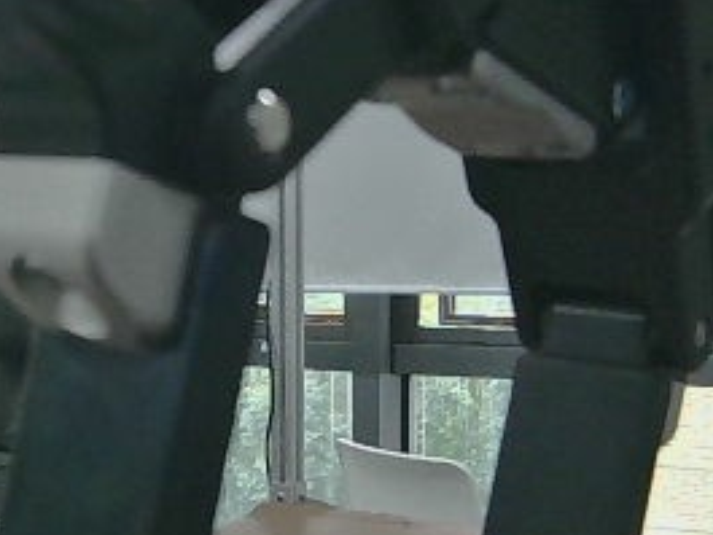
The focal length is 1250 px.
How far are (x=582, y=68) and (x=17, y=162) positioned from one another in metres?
0.081

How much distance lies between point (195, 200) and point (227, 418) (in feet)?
0.080

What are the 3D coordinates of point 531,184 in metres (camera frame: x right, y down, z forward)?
(0.025, -0.012, 0.188)

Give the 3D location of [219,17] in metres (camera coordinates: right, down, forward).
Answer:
(-0.015, -0.027, 0.137)

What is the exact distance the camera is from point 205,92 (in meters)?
0.115

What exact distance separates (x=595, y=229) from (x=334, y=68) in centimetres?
7.1

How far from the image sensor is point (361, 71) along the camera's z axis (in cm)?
13.1

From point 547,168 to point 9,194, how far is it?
0.306 ft

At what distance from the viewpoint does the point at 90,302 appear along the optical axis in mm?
115

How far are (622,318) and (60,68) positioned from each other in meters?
0.111

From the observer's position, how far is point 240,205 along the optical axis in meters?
0.123

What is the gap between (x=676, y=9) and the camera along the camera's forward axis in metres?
0.169

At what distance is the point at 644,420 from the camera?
0.189 meters

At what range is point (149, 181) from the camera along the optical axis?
0.112m

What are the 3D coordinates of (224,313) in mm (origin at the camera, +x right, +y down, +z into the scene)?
(-13, 5, 124)

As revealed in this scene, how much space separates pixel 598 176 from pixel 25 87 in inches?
3.82

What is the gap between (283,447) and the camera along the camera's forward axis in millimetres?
1425

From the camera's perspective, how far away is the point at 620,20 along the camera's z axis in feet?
0.564
